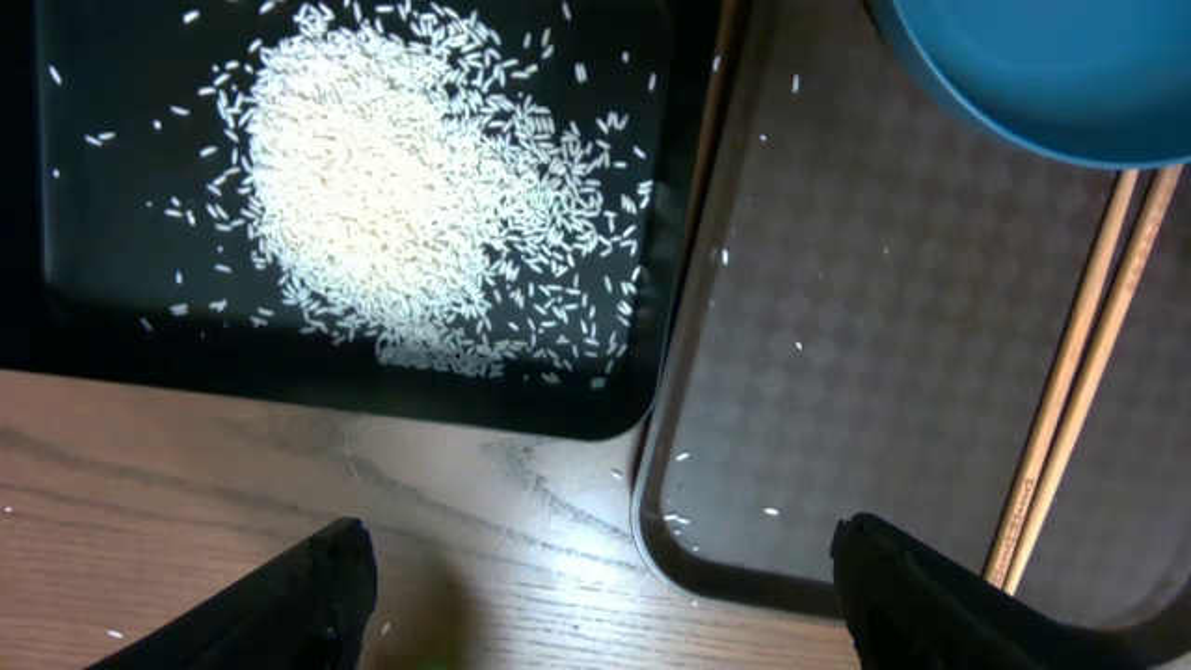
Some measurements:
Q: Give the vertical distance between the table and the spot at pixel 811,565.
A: 0.0 centimetres
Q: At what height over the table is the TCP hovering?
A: 17.4 centimetres
